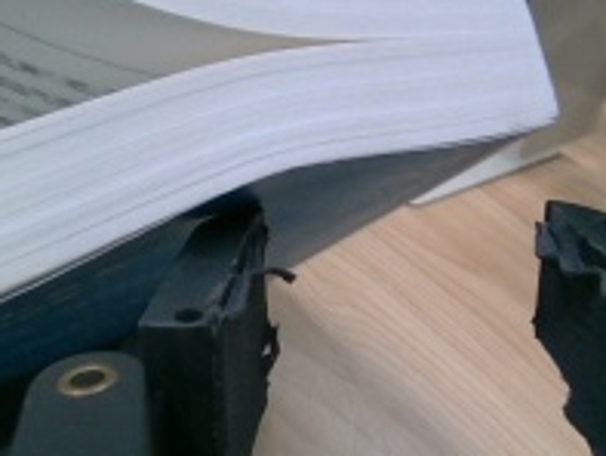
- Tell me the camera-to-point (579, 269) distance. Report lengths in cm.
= 8.7
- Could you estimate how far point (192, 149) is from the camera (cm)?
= 11.0
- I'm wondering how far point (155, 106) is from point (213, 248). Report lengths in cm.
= 3.4
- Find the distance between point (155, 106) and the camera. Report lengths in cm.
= 11.0
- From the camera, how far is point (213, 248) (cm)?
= 8.7
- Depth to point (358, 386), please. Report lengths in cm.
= 27.8
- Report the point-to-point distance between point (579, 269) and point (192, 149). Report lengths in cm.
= 6.2
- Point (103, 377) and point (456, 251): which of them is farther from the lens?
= point (456, 251)
